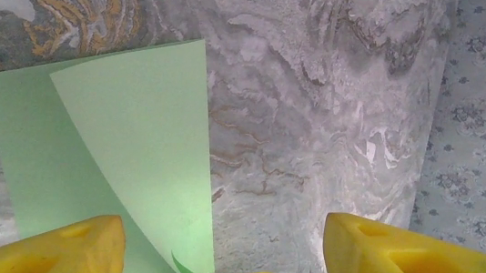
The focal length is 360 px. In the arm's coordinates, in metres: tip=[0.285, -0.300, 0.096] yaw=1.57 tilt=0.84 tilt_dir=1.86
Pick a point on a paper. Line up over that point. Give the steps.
Paper: at (120, 130)
Going straight down, the gripper lands at: (83, 155)
Offset right in the image ≈ 0.017 m
Offset up in the image ≈ 0.006 m
Image right, in the arm's axes = (cos(yaw), sin(yaw)) = (cos(1.57), sin(1.57)) = (0.001, 1.000)
Image up, in the arm's axes = (-sin(yaw), cos(yaw)) = (-1.000, 0.001)
Move = offset right · image right + offset up · image up = 0.017 · (0.001, 1.000) + 0.006 · (-1.000, 0.001) = (-0.006, 0.017) m
Target = tip + move = (0.285, -0.300) + (-0.006, 0.017) = (0.279, -0.283) m
Length of the move = √((-0.006)² + 0.017²) = 0.018 m
Already lined up (within 0.02 m)? 0.018 < 0.02, so yes
